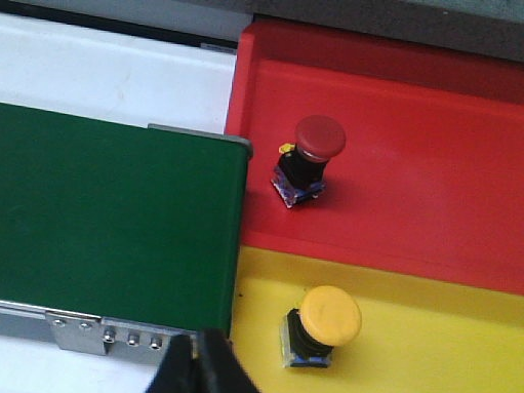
### Which has the larger depth value, the yellow button at 331,317 or the red button at 320,133?
red button

### Does a 0.84 inches opening suffice to grasp the red button at 320,133 across its width?
nope

### Estimate how far from the lens the red tray is. In inches, please.
17.5

### how far is it the red tray at 422,199 to the yellow button at 331,317
In inches, please.
7.8

### What's the minimum gripper opening that fits around the yellow button at 331,317 in inches?
1.4

